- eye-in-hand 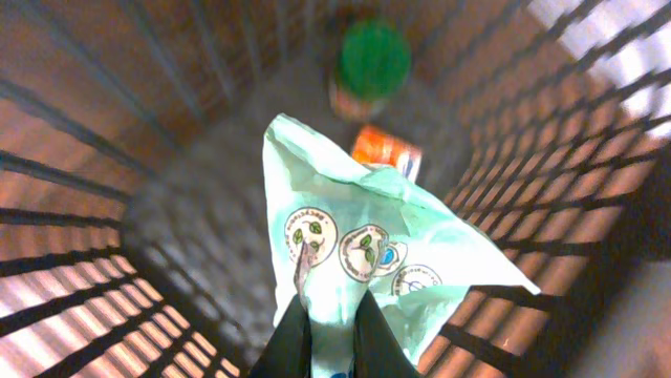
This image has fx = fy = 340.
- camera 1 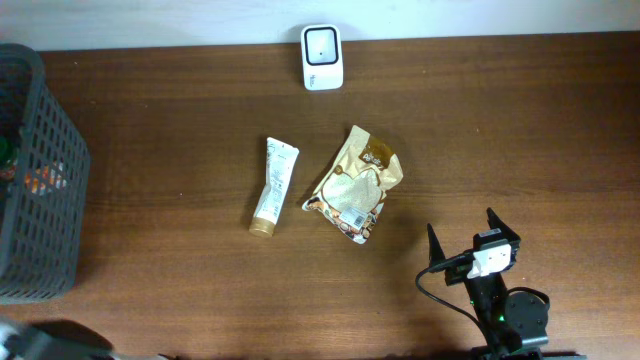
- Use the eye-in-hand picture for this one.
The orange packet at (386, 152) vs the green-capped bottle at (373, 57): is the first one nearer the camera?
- no
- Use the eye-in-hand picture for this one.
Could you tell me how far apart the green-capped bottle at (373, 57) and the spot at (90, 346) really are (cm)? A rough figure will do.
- Close to 30 cm.
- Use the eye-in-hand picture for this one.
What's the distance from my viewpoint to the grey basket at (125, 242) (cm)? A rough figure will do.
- Estimated at 32 cm.
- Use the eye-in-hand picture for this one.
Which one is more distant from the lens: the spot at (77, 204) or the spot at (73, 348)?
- Farther: the spot at (77, 204)
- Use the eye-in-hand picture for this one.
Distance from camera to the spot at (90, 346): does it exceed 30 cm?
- no
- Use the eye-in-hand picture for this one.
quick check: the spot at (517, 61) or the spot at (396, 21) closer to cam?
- I'd say the spot at (517, 61).
